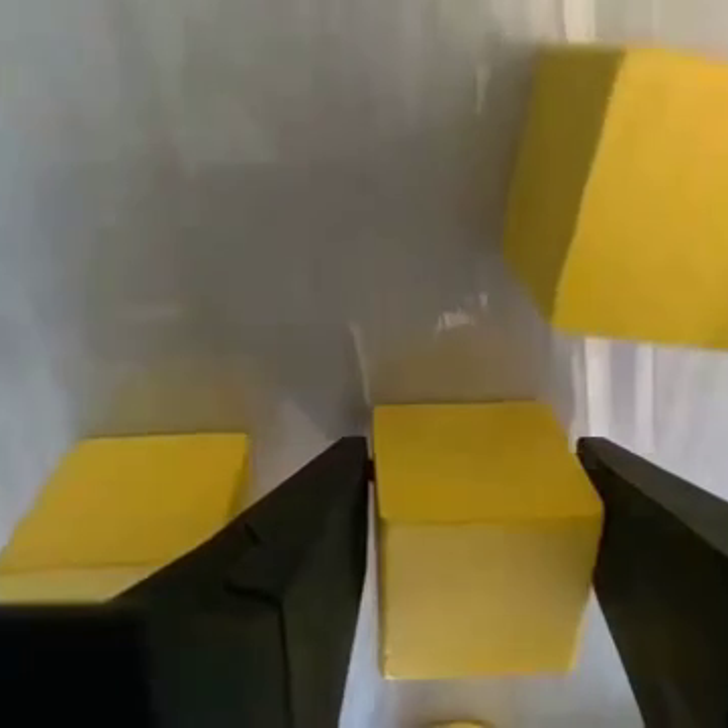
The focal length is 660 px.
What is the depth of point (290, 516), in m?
0.08
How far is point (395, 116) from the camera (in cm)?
9.0
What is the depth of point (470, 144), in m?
0.09
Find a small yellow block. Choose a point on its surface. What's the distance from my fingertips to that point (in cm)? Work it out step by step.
Where the fingertips would meet: pixel (471, 475), depth ≈ 10.9 cm
Small yellow block: pixel (486, 530), depth ≈ 8.5 cm
Ahead = object depth - fingertip depth = 8.5 - 10.9 = -2.4 cm
Right of the fingertips ≈ 0.0 cm
Down from the fingertips ≈ 0.3 cm
Straight-line distance = √(ahead² + right² + down²) = √((-2.4)² + 0.0² + 0.3²) = 2.4 cm
